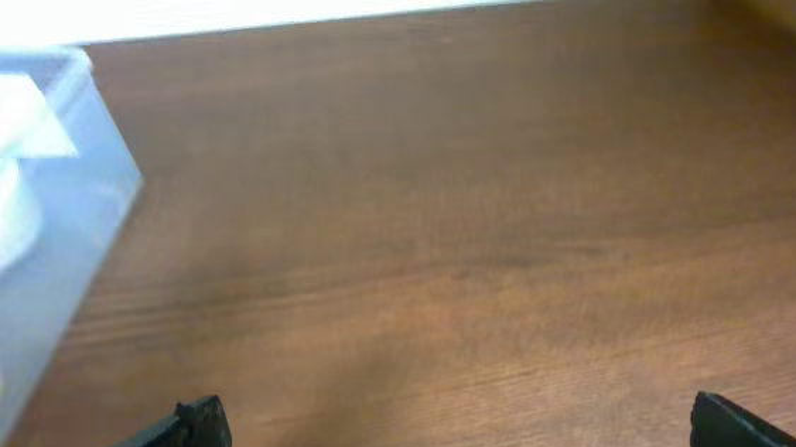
### In the left-right direction, how far is the container @ x=71, y=177 from the fingers? Measure in cm. Reply in plain English.
The arm's lateral step to align the jaws with the container @ x=71, y=177 is 22.4 cm to the left.

### remaining fingertip advance to the container @ x=71, y=177? Measure in cm. Reply in plain English.
The gripper's remaining advance to be level with the container @ x=71, y=177 is 18.9 cm.

